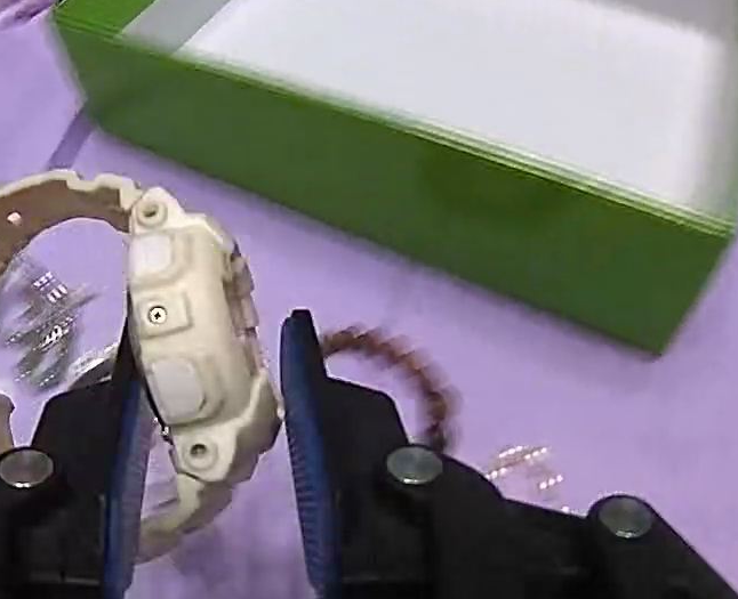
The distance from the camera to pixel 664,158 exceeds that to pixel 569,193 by 3.7 inches.
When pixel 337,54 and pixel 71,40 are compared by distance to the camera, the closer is pixel 71,40.
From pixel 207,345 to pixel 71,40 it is 8.5 inches.
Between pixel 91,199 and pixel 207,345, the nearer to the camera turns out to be pixel 207,345.
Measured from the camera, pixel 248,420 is 4.1 inches away.
